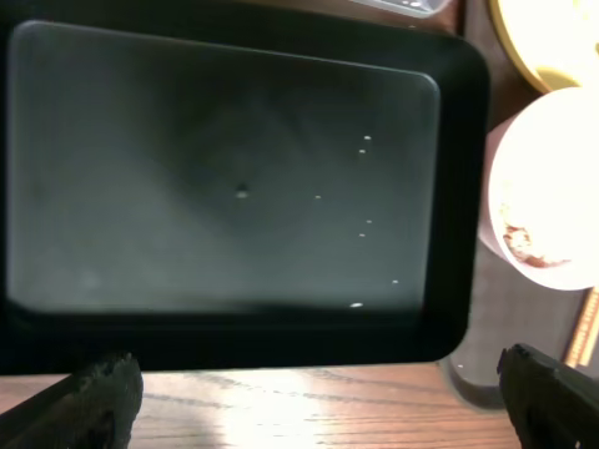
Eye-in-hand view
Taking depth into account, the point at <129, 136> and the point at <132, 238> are 5.7 centimeters apart.
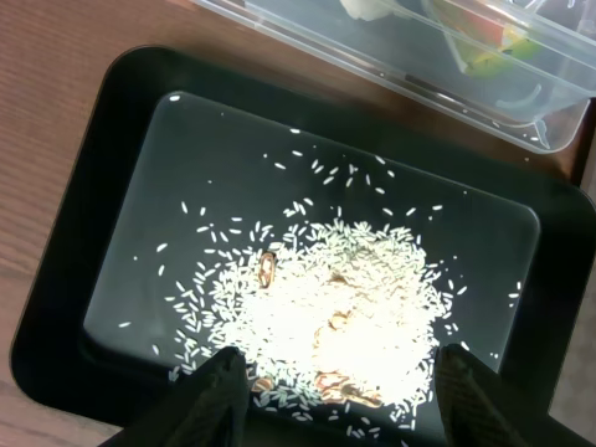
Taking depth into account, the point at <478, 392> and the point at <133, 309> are 22.0 centimeters apart.
